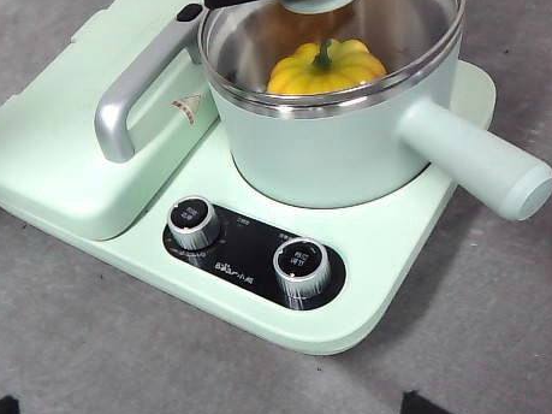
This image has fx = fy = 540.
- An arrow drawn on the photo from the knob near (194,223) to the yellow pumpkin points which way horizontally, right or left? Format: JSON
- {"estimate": "right"}
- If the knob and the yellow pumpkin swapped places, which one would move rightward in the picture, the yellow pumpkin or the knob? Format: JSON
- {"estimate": "the knob"}
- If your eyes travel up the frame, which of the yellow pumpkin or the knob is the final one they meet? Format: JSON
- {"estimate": "the yellow pumpkin"}
